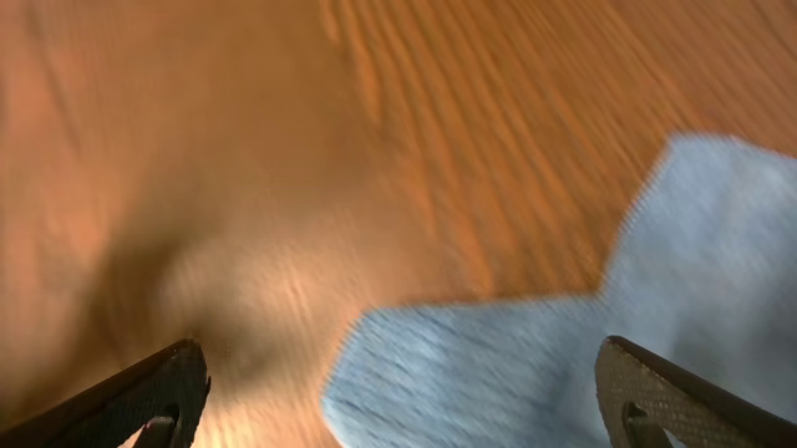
[INFO] end effector approach distance the cloth seen at (463, 375): 0.066 meters
[INFO] up/down move to align with the cloth seen at (463, 375) (tool frame): 0.069 meters down
[INFO] the cloth seen at (463, 375) side relative to gripper (left/right): right
